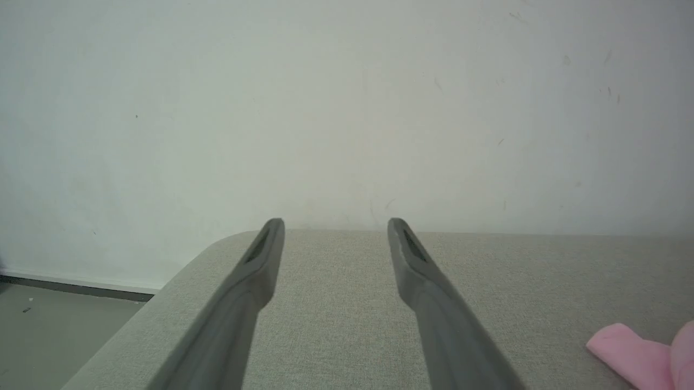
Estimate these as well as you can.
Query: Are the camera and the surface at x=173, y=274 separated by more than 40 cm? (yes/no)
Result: yes
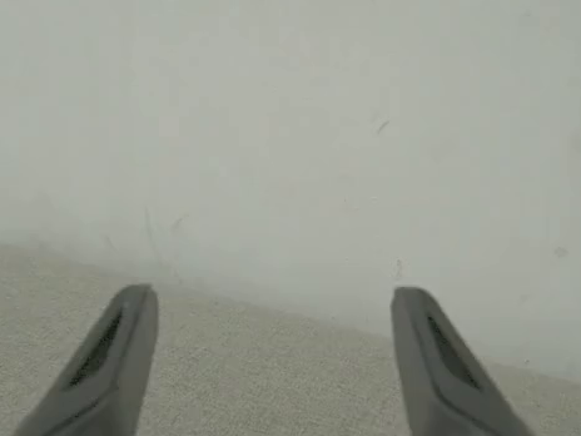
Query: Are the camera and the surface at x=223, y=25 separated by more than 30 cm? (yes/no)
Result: yes
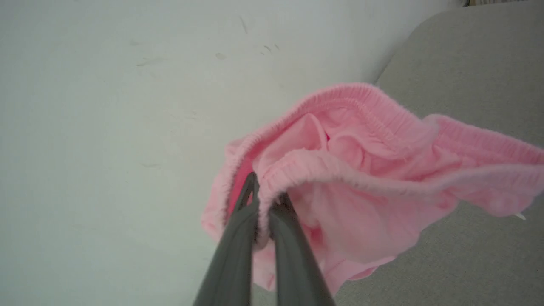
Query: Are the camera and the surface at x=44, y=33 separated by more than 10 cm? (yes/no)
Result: yes
